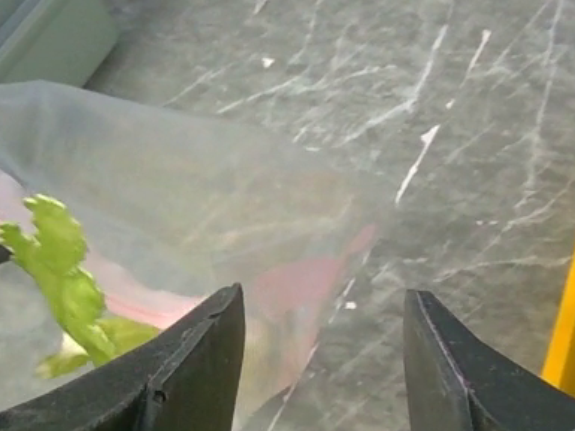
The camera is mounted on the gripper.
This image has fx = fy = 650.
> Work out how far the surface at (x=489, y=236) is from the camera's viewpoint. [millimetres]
500 millimetres
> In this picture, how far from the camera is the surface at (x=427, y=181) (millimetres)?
533 millimetres
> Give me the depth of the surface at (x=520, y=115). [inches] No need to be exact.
21 inches
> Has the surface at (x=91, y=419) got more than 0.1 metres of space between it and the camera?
No
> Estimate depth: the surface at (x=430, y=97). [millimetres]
567 millimetres
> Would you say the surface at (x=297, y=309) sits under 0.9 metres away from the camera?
Yes
